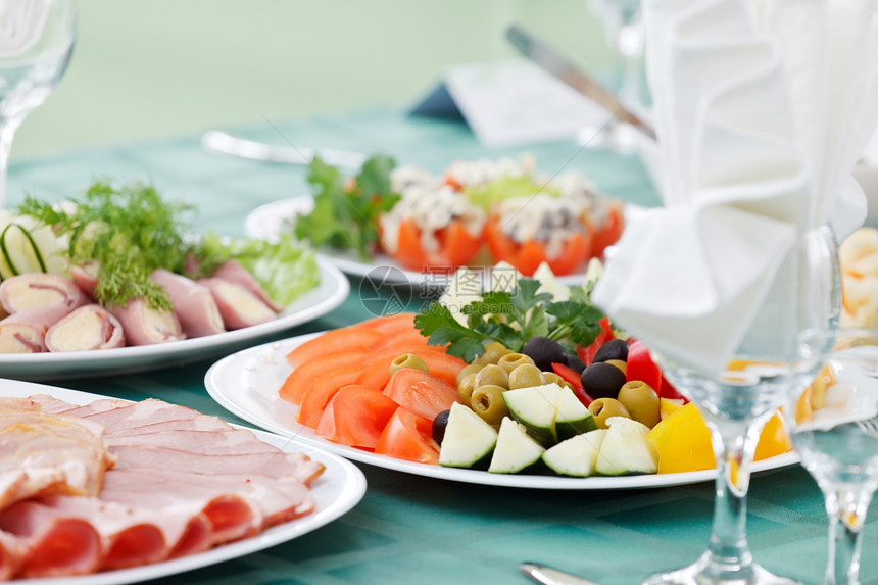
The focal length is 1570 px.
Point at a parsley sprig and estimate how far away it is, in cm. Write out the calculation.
Position in the image: (513, 321)
Opposite edges: (419, 329), (600, 312)
Size in pixels = sqrt((600 - 419)**2 + (329 - 312)**2) = 182 px
Physical size ~ 8.6 cm
Distance = focal length * physical size / size in pixels = 1570 * 8.6 / 182 = 74.2 cm
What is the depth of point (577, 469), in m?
0.639
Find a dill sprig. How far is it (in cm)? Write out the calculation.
Position in the image: (120, 238)
Opposite edges: (29, 195), (182, 269)
Size in pixels = sqrt((182 - 29)**2 + (269 - 195)**2) = 170 px
Physical size ~ 8.9 cm
Distance = focal length * physical size / size in pixels = 1570 * 8.9 / 170 = 82.2 cm
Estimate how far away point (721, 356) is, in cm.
52.9
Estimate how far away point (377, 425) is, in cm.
68.4
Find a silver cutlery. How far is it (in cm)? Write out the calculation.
Position in the image: (277, 152)
Opposite edges: (201, 142), (364, 160)
Size in pixels = sqrt((364 - 201)**2 + (160 - 142)**2) = 164 px
Physical size ~ 14.6 cm
Distance = focal length * physical size / size in pixels = 1570 * 14.6 / 164 = 139.8 cm
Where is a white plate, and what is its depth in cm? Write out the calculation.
Position in the image: (278, 415)
Opposite edges: (204, 382), (796, 459)
Size in pixels = sqrt((796 - 204)**2 + (459 - 382)**2) = 597 px
Physical size ~ 27.5 cm
Distance = focal length * physical size / size in pixels = 1570 * 27.5 / 597 = 72.3 cm
